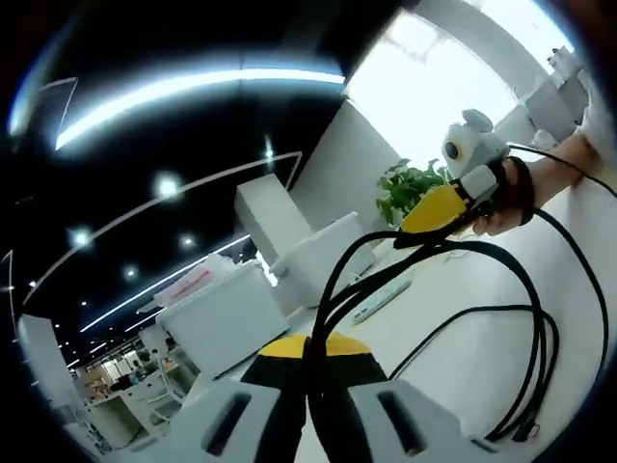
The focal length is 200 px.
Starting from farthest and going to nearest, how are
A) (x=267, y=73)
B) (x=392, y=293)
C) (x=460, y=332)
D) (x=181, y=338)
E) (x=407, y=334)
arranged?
(x=267, y=73)
(x=181, y=338)
(x=392, y=293)
(x=407, y=334)
(x=460, y=332)

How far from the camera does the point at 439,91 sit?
156.9cm

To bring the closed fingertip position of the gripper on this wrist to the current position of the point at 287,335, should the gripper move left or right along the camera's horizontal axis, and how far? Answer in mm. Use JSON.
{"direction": "left", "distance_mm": 90}

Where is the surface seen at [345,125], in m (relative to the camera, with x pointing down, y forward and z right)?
(-1.673, 2.785, 0.457)

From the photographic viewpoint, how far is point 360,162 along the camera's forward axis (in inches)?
114.32

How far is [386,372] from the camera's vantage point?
0.599 feet

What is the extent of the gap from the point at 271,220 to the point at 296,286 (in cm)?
235.2

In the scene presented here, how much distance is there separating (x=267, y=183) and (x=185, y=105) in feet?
6.33

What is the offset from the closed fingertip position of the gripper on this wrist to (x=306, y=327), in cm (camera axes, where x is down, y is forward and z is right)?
(23.3, 45.5, -2.7)

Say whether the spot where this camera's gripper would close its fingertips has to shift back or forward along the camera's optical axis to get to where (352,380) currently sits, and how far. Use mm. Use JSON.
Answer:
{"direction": "back", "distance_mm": 65}

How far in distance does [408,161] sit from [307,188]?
345.0 centimetres

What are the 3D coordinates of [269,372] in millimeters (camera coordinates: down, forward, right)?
(54, 66, -18)

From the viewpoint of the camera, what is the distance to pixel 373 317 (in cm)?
35.7

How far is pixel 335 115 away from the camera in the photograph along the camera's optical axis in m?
2.83

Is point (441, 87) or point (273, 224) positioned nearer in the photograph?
point (441, 87)

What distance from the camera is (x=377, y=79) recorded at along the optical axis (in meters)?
2.06

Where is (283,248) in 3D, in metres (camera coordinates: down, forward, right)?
(0.193, 2.905, -0.459)

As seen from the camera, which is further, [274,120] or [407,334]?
[274,120]

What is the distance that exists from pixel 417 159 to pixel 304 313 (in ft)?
7.71

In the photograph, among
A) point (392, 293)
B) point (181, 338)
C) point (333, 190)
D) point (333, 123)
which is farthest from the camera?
point (333, 190)

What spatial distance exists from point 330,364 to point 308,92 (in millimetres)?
3046

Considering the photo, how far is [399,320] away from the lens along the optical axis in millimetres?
279

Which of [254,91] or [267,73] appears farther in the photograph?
[254,91]

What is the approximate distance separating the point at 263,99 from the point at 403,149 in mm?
1921

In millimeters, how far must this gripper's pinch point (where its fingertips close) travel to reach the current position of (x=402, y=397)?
85

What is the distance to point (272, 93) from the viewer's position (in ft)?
6.78

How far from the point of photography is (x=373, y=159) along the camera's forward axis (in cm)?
269.8
